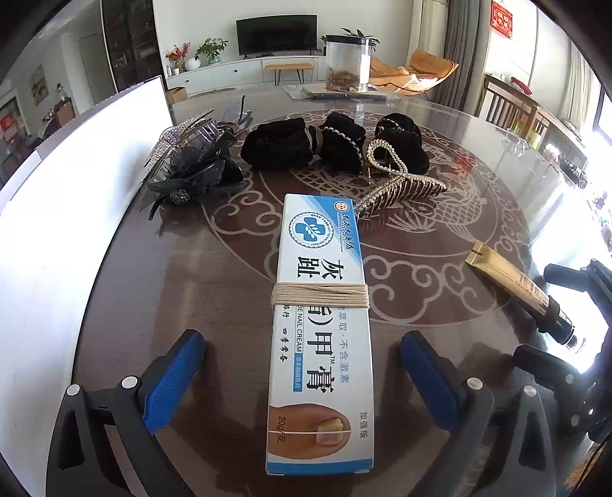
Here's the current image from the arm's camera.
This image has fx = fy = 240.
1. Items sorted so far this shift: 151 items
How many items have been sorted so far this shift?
A total of 151 items have been sorted so far this shift.
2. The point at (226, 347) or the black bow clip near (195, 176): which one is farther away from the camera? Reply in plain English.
In terms of distance to the camera, between the point at (226, 347) and the black bow clip near (195, 176) the larger belongs to the black bow clip near (195, 176).
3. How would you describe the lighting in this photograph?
Bright, with glare on the right
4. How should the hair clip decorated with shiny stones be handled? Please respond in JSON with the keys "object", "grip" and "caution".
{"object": "decorated hair clip", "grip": "gentle pinch on the main body", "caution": "avoid scraping or dislodging the decorative stones"}
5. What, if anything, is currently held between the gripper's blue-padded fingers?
Nothing; the fingers are open
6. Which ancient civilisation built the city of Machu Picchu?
The Inca civilisation
